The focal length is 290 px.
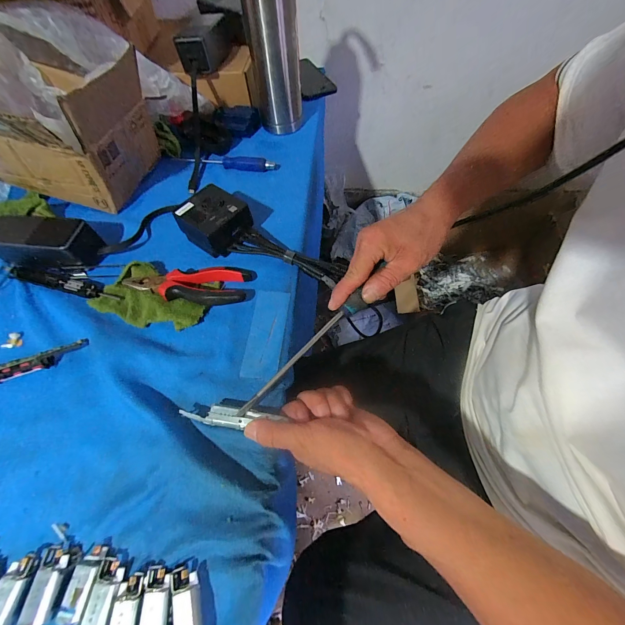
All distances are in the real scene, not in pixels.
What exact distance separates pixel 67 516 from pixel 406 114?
98.4 centimetres

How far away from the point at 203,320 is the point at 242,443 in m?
0.151

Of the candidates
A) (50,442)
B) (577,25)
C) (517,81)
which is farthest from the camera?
(517,81)

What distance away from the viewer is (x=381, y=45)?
634 mm

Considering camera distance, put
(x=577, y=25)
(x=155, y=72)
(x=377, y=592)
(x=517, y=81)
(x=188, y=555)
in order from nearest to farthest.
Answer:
1. (x=188, y=555)
2. (x=377, y=592)
3. (x=155, y=72)
4. (x=577, y=25)
5. (x=517, y=81)

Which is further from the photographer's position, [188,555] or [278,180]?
[278,180]

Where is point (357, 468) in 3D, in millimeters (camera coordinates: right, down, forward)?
(35, 122, 223)

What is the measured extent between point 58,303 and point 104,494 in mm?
244

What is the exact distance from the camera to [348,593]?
337 millimetres

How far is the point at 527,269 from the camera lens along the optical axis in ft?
3.176

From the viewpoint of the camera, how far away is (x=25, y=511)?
26.0 centimetres

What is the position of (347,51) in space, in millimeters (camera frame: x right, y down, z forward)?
(78, -585, 640)

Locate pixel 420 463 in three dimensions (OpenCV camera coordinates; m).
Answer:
(0.088, 0.123, 0.232)

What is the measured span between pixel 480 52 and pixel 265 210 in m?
0.646

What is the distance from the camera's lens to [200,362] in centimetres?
32.0

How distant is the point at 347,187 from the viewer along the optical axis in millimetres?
941

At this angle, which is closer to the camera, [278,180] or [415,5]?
[278,180]

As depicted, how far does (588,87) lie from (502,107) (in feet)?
0.252

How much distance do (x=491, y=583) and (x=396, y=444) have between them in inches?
3.82

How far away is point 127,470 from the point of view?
26.9 centimetres

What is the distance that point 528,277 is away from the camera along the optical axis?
0.966m

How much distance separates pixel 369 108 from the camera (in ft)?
2.444

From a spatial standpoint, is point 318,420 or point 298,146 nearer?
point 318,420
